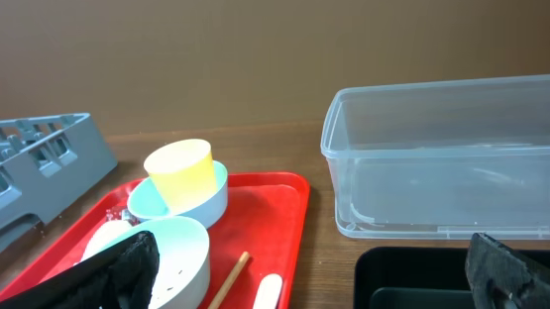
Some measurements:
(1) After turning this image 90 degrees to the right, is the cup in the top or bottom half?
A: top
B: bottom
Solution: A
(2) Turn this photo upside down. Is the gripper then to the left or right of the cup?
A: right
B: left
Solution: B
